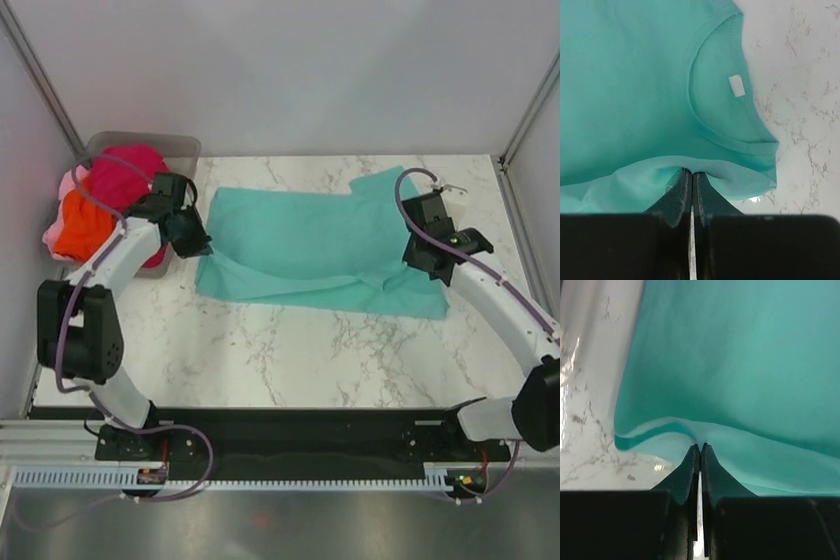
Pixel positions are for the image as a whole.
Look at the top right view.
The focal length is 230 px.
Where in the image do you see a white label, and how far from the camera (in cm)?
[736,86], 29.4 cm

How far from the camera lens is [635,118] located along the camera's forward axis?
0.298 meters

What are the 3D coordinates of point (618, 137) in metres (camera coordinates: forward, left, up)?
(0.301, 0.109, 0.003)

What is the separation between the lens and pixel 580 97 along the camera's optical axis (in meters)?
0.296

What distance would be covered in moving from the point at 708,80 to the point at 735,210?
9.32 inches

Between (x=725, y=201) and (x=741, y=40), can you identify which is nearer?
(x=725, y=201)

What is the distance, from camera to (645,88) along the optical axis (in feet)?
0.967

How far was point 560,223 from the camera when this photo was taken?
0.108 ft

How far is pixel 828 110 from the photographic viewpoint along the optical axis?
29.6 cm

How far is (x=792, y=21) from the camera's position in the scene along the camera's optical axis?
286 mm

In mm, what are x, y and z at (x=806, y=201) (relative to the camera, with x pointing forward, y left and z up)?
(308, -144, -83)

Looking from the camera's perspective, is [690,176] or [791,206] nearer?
[690,176]

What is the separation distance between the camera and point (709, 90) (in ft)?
0.966

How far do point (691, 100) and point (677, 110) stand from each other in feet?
0.076

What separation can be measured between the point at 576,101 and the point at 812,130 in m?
0.312

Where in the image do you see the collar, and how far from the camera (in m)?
(743, 137), 0.300 m

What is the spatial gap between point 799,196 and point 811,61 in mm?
177

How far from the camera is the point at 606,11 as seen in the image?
286 millimetres

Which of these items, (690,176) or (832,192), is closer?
(690,176)
